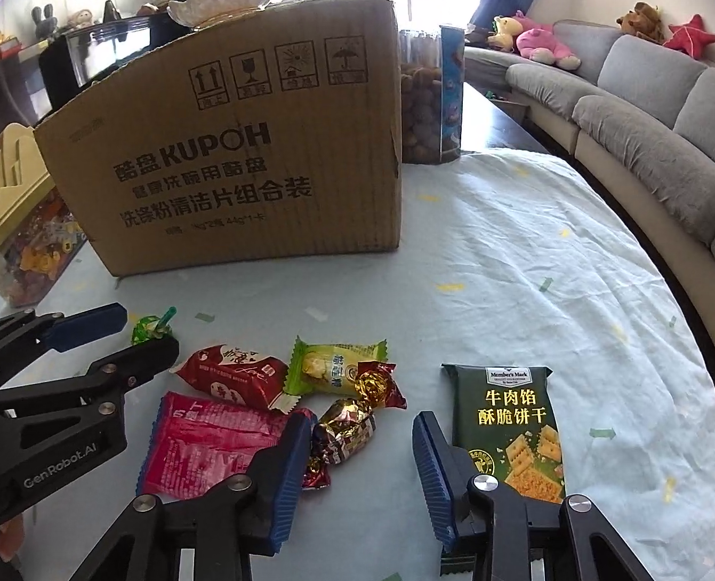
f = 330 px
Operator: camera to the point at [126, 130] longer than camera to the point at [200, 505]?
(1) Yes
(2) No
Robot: 1
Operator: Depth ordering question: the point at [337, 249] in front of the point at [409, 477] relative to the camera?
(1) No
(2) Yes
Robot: 1
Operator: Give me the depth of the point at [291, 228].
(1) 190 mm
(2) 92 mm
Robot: 1
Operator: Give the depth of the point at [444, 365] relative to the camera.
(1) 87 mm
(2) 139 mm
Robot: 2
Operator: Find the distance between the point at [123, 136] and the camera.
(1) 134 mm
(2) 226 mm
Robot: 1
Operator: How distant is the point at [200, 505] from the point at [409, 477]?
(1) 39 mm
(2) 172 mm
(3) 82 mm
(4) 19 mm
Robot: 3
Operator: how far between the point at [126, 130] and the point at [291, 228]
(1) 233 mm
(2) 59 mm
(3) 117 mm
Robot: 3
